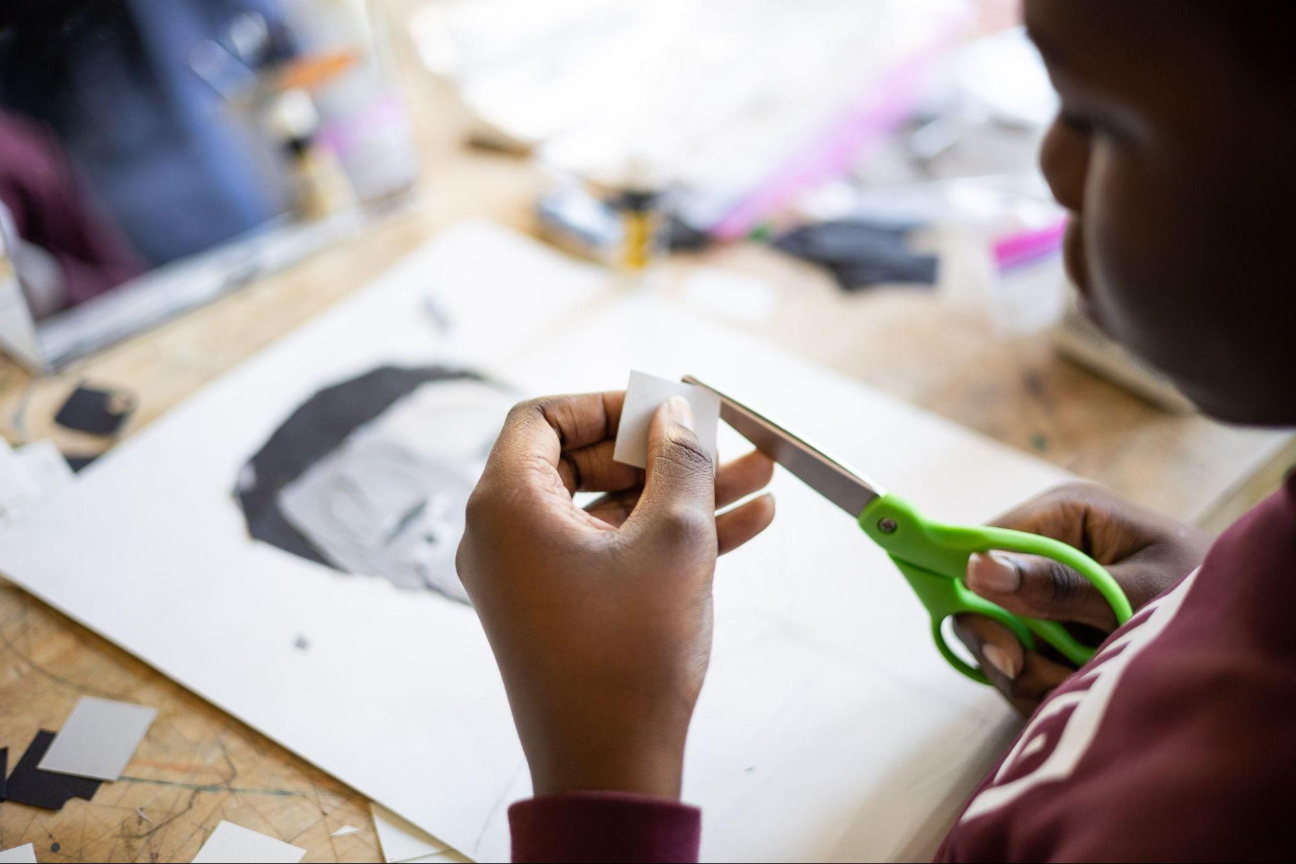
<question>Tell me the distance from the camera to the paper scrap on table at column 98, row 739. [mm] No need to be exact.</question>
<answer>492 millimetres</answer>
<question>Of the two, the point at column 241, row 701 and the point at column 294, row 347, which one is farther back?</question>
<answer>The point at column 294, row 347</answer>
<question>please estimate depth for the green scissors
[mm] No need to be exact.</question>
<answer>480 millimetres</answer>
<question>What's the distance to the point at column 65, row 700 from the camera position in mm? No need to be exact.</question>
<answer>505 millimetres</answer>
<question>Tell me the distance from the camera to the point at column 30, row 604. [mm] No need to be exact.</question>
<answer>539 millimetres</answer>
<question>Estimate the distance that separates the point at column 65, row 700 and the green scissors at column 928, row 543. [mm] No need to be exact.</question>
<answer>377 millimetres</answer>
